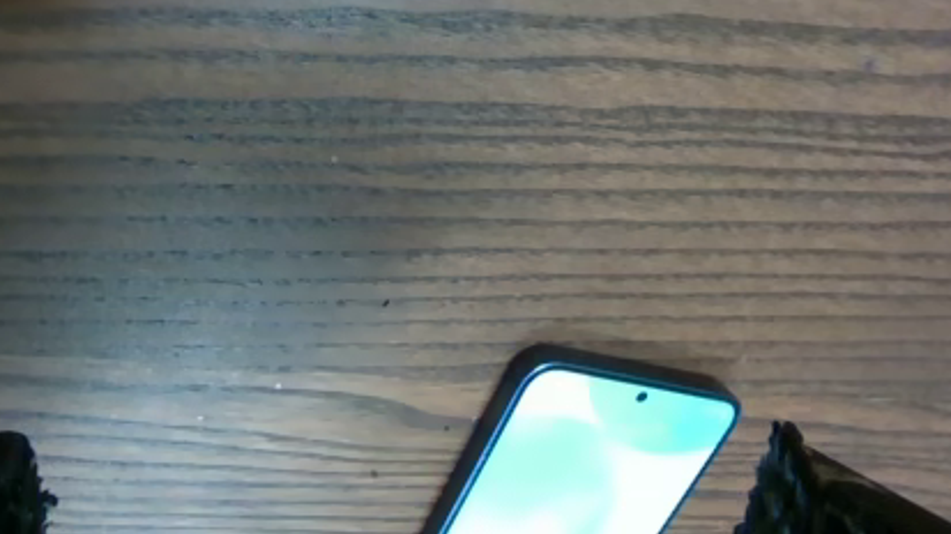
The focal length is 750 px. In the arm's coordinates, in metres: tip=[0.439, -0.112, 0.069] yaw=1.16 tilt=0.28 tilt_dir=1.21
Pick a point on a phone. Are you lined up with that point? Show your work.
Phone: pixel (602, 431)
Where the gripper would land: (306, 223)
Offset right in the picture ~ 0.077 m
Offset up in the picture ~ -0.069 m
Picture right, in the arm's axes = (cos(yaw), sin(yaw)) = (cos(1.16), sin(1.16)) = (0.399, 0.917)
Picture up, in the arm's axes = (-sin(yaw), cos(yaw)) = (-0.917, 0.399)
Move = offset right * picture right + offset up * picture up = 0.077 * (0.399, 0.917) + (-0.069) * (-0.917, 0.399) = (0.094, 0.043) m
New position = tip + move = (0.439, -0.112) + (0.094, 0.043) = (0.533, -0.069) m
Length of the move = sqrt(0.094**2 + 0.043**2) = 0.103 m
Lined up (within 0.02 m)? 0.103 >= 0.02, so no
